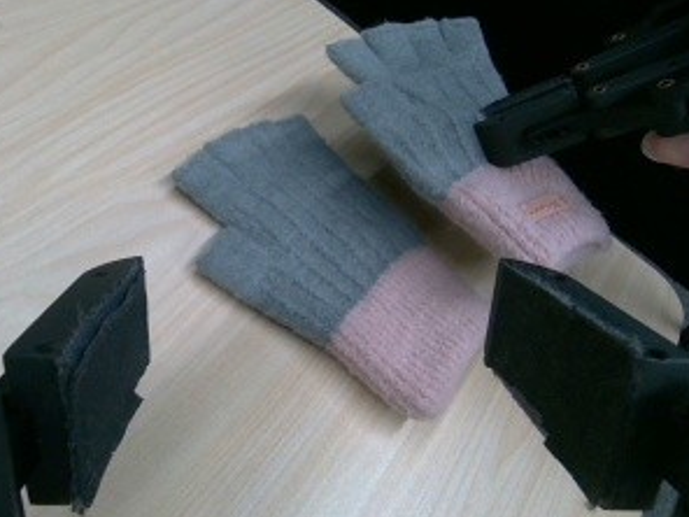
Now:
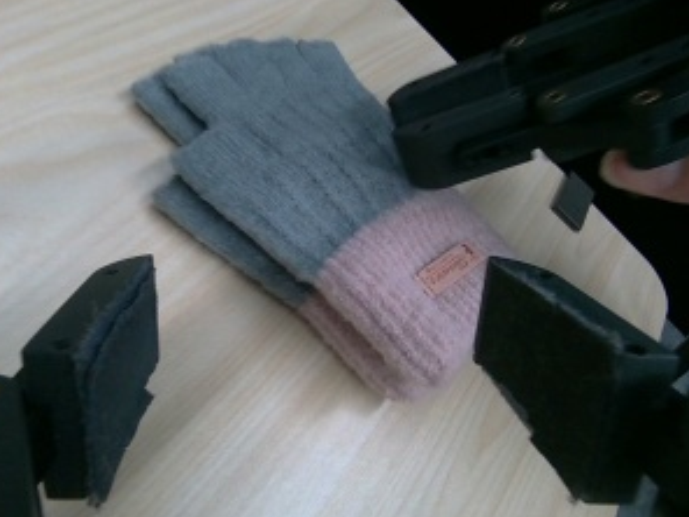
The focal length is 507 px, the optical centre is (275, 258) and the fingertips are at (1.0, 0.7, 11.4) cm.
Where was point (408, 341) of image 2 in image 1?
[420, 367]
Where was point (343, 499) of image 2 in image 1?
[377, 509]
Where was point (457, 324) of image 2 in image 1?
[457, 348]
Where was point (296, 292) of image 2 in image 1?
[322, 333]
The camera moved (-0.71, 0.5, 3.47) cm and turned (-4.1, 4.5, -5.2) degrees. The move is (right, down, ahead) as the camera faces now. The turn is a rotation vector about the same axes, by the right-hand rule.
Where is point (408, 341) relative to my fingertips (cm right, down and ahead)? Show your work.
Match in image 1: (420, 367)
Lens distortion: small
With the camera's turn undone = (420, 367) rotated by (4.1, -4.5, 5.2) degrees = (368, 338)
Shift in x = 368 - 408 = -40 px
Pixels from centre = 368 - 275 = 93 px
Depth = (focal length * move right - pixels from centre * move ahead) / shift = (507 * (-0.71) - 93 * 3.47) / (-40) = (-359.97 - 322.71) / (-40) = -682.68 / (-40) = 17.1 cm
Right of the camera = (x - centre x) * depth / focal length = (408 - 275) * 17.1 / 507 = 4.5 cm
Down from the camera = (y - centre y) * depth / focal length = (341 - 258) * 17.1 / 507 = 2.8 cm
Offset = (right, down, depth) - fingertips = (4.5, 2.8, 17.1) - (1.0, 0.7, 11.4) = (3.5, 2.1, 5.7) cm
Is that point where the fingertips would close? no
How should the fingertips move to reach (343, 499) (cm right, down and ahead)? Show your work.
Match in image 1: (377, 509)
Lens distortion: small
With the camera's turn undone = (377, 509) rotated by (4.1, -4.5, 5.2) degrees = (313, 469)
Shift in x = 313 - 343 = -30 px
Pixels from centre = 313 - 275 = 38 px
Depth = (focal length * move right - pixels from centre * move ahead) / shift = (507 * (-0.71) - 38 * 3.47) / (-30) = (-359.97 - 131.86) / (-30) = -491.83 / (-30) = 16.4 cm
Right of the camera = (x - centre x) * depth / focal length = (343 - 275) * 16.4 / 507 = 2.2 cm
Down from the camera = (y - centre y) * depth / focal length = (499 - 258) * 16.4 / 507 = 7.8 cm
Offset = (right, down, depth) - fingertips = (2.2, 7.8, 16.4) - (1.0, 0.7, 11.4) = (1.2, 7.1, 5.0) cm
Is that point where the fingertips would close? no
